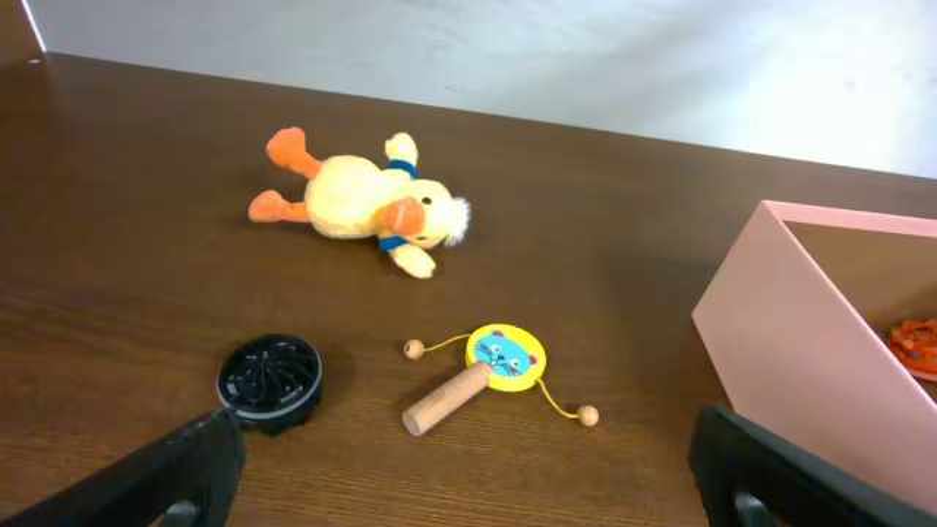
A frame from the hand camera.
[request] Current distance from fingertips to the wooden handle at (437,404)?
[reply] 16.1 cm
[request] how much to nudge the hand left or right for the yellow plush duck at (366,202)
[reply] Left by 7.3 cm
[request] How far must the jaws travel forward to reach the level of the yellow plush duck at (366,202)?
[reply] 25.1 cm
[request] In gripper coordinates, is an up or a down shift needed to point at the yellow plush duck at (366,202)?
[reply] Down
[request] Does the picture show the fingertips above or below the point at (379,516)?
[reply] Above
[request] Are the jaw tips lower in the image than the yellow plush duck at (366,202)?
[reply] Yes
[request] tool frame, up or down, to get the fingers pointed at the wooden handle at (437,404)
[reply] Down
